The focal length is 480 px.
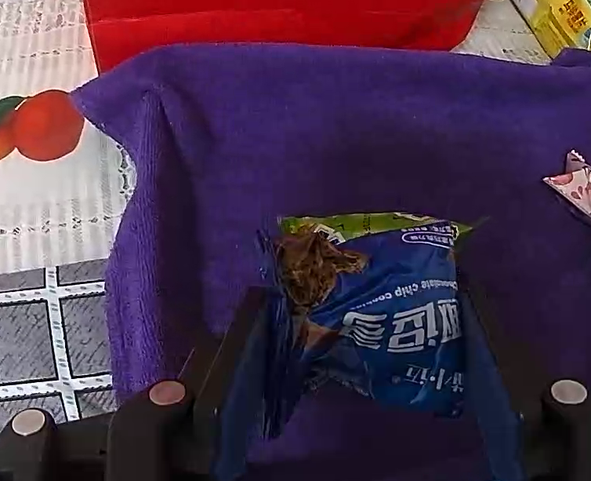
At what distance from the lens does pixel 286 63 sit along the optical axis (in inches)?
8.94

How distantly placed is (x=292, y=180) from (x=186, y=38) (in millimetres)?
89

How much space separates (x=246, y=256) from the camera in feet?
0.688

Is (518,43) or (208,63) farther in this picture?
(518,43)

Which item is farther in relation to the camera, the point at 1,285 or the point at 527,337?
the point at 527,337

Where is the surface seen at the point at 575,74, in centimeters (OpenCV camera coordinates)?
(18.5, -10.8, 26.7)

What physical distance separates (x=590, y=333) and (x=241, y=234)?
184mm

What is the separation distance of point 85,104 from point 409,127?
0.551 feet

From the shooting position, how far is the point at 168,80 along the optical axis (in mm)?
207

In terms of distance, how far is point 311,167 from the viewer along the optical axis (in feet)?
0.771

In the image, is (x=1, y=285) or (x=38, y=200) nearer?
(x=1, y=285)

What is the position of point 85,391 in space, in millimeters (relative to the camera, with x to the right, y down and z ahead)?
(-85, 62, 175)

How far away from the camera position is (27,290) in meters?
0.186

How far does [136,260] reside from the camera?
170mm

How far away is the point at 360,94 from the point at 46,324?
0.189 metres

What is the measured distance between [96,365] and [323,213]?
123 millimetres

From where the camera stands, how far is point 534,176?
0.836ft

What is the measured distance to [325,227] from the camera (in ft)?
0.401

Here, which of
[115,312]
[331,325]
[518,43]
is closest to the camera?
[331,325]

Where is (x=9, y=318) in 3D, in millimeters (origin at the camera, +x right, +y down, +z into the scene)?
(-123, 36, 179)

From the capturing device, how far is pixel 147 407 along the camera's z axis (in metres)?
0.076

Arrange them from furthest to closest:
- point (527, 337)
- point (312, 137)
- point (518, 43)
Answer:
1. point (518, 43)
2. point (312, 137)
3. point (527, 337)

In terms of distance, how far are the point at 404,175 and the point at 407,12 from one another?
0.294ft
